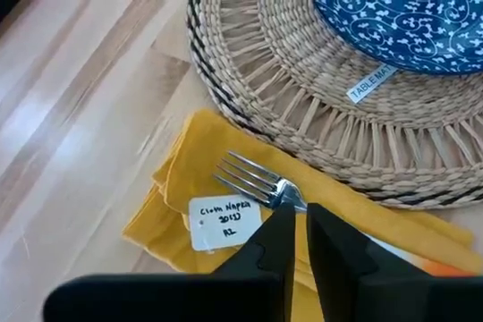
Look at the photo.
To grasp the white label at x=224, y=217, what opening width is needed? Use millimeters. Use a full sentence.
The real width of the white label at x=224, y=217 is roughly 33mm.
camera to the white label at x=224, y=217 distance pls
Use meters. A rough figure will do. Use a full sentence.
The white label at x=224, y=217 sits 0.20m from the camera.
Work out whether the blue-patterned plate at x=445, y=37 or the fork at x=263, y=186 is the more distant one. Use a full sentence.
Of the blue-patterned plate at x=445, y=37 and the fork at x=263, y=186, the more remote from the camera is the blue-patterned plate.
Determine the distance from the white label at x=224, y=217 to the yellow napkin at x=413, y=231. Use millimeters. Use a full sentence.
The yellow napkin at x=413, y=231 lies at a distance from the white label at x=224, y=217 of about 131mm.
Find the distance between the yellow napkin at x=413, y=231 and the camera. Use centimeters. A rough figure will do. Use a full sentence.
The estimated depth of the yellow napkin at x=413, y=231 from the camera is 20cm.
